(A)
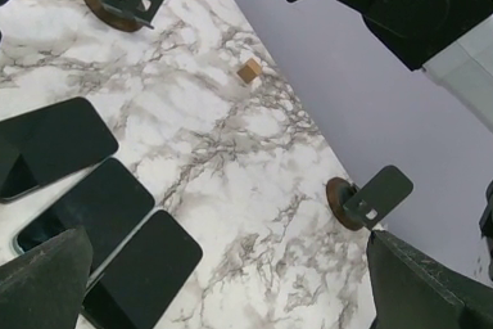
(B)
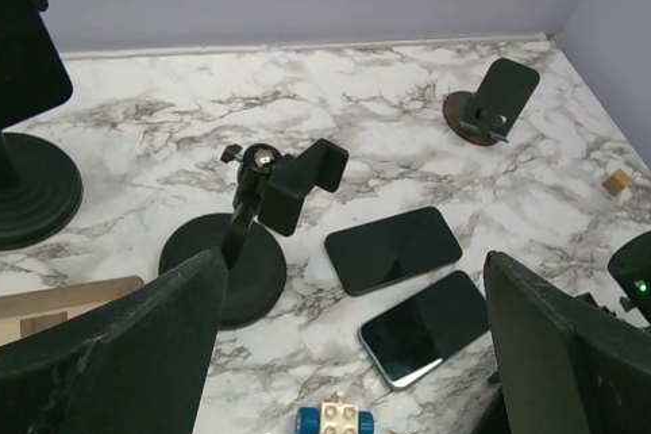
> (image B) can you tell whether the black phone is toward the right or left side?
left
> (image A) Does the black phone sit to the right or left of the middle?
left
